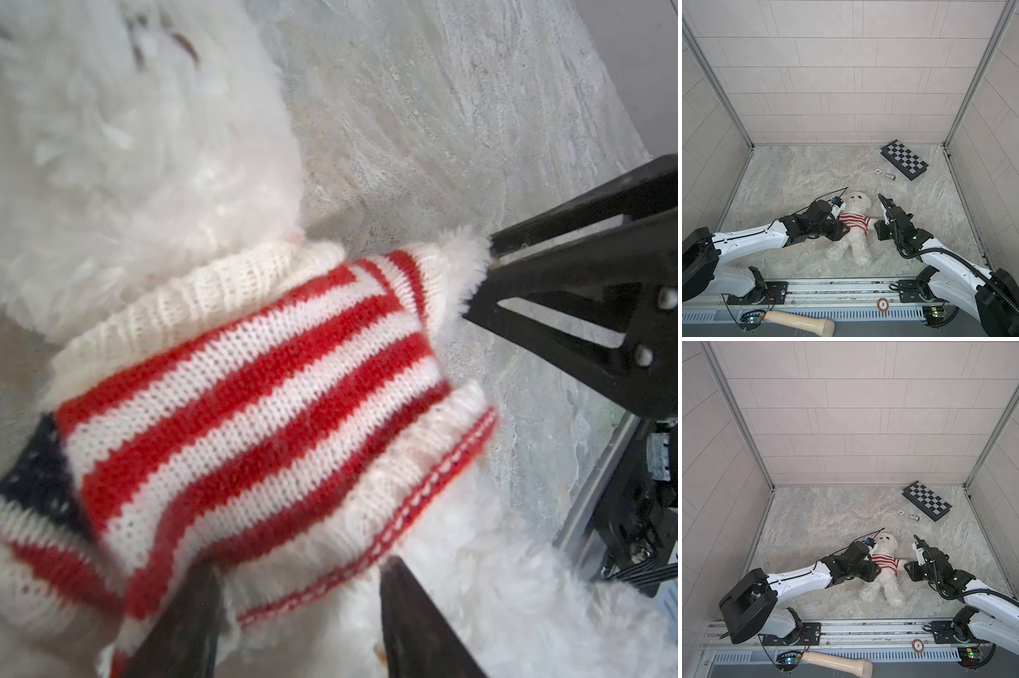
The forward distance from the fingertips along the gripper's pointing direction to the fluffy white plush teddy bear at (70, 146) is 29mm.
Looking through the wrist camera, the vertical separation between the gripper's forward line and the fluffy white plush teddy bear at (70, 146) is 90mm up.
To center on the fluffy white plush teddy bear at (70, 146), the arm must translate left.
